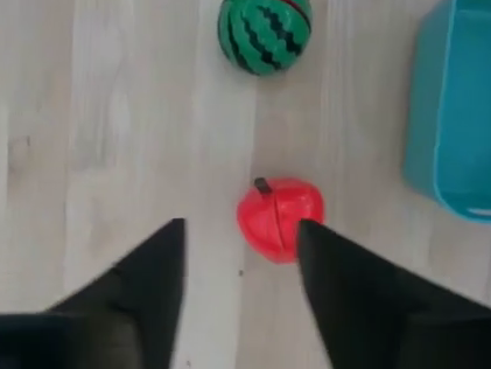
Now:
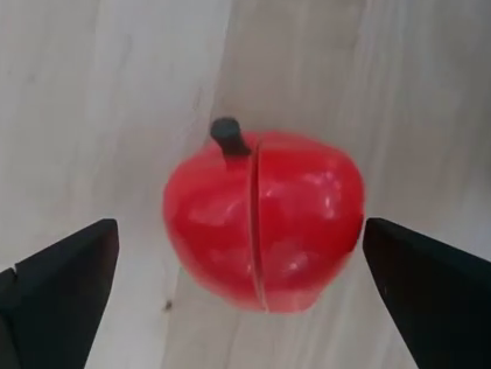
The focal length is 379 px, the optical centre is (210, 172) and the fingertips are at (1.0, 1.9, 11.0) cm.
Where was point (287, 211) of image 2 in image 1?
[290, 214]
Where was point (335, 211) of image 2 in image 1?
[311, 212]
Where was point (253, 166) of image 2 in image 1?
[274, 196]
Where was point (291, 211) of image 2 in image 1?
[291, 214]
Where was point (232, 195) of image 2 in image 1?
[266, 210]
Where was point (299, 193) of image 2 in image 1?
[294, 206]
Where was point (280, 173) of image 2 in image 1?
[286, 198]
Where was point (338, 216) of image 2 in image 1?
[312, 214]
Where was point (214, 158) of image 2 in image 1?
[256, 194]
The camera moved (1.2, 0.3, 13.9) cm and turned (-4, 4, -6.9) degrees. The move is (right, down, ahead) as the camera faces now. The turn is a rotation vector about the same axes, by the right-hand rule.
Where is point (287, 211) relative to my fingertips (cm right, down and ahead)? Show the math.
Match in image 1: (290, 214)
Lens distortion: small, but there's too little parallax to triangulate reliably
Depth ≈ 9.7 cm
Right of the camera = (x − centre x) × depth / focal length = (287 − 210) × 9.7 / 379 = 2.0 cm
Down from the camera = (y − centre y) × depth / focal length = (211 − 172) × 9.7 / 379 = 1.0 cm
From the fingertips = (right, down, depth) − fingertips = (2.0, 1.0, 9.7) − (1.0, 1.9, 11.0) = (1.0, -0.9, -1.3) cm
Between the fingers? maybe
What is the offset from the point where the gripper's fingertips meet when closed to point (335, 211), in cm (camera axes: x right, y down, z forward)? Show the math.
Match in image 1: (311, 212)
Lens distortion: small
Without the rotation = (311, 212) rotated by (4, -4, 6.9) degrees = (279, 195)
Shift in x = 279 − 335 = -56 px
Pixels from centre = 279 − 210 = 69 px
Depth = (focal length × move right − pixels from centre × move ahead) / shift = (379 × 1.2 − 69 × 13.9) / (-56) = (454.8 − 959.1) / (-56) = -504.3 / (-56) = 9.0 cm
Right of the camera = (x − centre x) × depth / focal length = (335 − 210) × 9.0 / 379 = 3.0 cm
Down from the camera = (y − centre y) × depth / focal length = (211 − 172) × 9.0 / 379 = 0.9 cm
From the fingertips = (right, down, depth) − fingertips = (3.0, 0.9, 9.0) − (1.0, 1.9, 11.0) = (2.0, -1.0, -2.0) cm
Between the fingers? maybe
